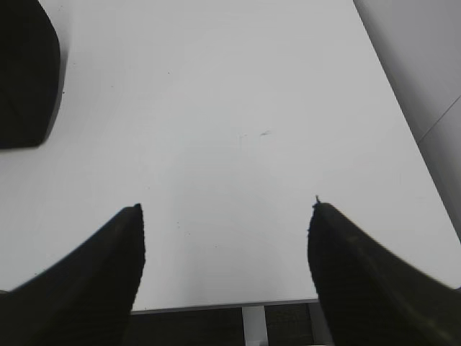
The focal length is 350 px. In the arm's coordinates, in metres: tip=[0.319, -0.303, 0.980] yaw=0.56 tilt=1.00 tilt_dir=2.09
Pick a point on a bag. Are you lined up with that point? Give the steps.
Bag: at (26, 72)
Where the gripper would land if lowered vertically: (210, 325)
Offset right in the image ≈ -0.181 m
Offset up in the image ≈ 0.215 m
Image right, in the arm's axes = (cos(yaw), sin(yaw)) = (cos(0.56), sin(0.56)) = (0.847, 0.531)
Image up, in the arm's axes = (-sin(yaw), cos(yaw)) = (-0.531, 0.847)
Move = offset right · image right + offset up · image up = -0.181 · (0.847, 0.531) + 0.215 · (-0.531, 0.847) = (-0.267, 0.086) m
Goal = tip + move = (0.319, -0.303) + (-0.267, 0.086) = (0.052, -0.217) m
Distance to move = √((-0.267)² + 0.086²) = 0.281 m
Lined up (within 0.02 m)? 0.281 ≥ 0.02, so no
